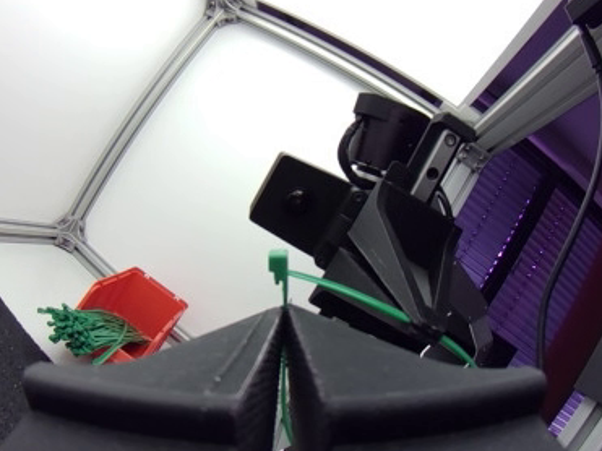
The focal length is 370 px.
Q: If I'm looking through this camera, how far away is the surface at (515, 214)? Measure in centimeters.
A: 243.5 centimeters.
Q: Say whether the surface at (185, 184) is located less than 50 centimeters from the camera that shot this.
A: no
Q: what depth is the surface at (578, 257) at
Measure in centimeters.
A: 226.6 centimeters from the camera.
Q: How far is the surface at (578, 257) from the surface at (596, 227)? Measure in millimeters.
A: It's about 308 millimeters.
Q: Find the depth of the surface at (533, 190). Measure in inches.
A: Depth: 95.4 inches.
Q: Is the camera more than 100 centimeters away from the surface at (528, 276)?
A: yes
